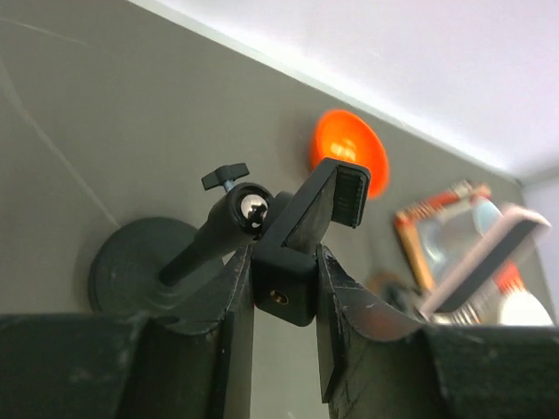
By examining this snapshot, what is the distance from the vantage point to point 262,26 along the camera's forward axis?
1.458 ft

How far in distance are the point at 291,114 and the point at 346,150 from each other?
0.288 ft

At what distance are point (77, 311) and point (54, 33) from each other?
0.837 ft

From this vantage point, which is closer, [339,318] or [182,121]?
[339,318]

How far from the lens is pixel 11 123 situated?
11.09 inches

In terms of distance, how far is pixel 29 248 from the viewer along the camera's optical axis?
10.37 inches

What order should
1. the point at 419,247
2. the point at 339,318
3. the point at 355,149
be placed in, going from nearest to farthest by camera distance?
the point at 339,318, the point at 355,149, the point at 419,247

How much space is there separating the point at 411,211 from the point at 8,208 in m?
0.49

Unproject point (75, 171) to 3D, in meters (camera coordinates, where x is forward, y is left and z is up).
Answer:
(0.297, 0.174, 0.032)

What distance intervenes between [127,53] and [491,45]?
1.545 feet

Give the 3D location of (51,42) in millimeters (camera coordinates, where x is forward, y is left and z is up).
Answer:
(319, 210, 154)

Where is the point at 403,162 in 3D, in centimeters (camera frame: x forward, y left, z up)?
(58.1, -20.8, 8.0)

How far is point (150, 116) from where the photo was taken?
1.154ft

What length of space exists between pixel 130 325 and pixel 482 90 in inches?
26.08

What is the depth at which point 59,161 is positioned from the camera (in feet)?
0.96

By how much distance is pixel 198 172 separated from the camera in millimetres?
362

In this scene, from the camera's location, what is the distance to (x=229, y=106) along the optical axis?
0.41m

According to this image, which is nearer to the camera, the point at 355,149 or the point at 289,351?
the point at 289,351

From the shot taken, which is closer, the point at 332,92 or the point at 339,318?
the point at 339,318

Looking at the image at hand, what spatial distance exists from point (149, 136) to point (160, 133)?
0.45 inches

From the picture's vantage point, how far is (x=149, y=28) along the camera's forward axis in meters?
0.38

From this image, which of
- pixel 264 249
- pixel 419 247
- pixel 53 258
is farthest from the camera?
pixel 419 247

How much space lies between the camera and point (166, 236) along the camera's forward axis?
11.71 inches
